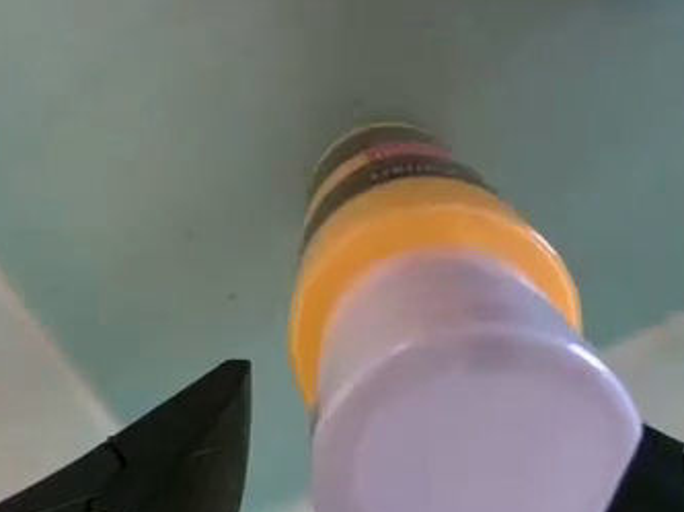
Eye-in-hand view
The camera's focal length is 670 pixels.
1. How far off is the orange bottle near (418, 288) from whoever took this picture?
[A] 6.6 centimeters [B] 11.3 centimeters [C] 19.5 centimeters
[A]
2. Should the gripper go up or down in the onboard camera view so it's aimed squarely at the orange bottle near (418, 288)?
[A] up [B] down
[A]
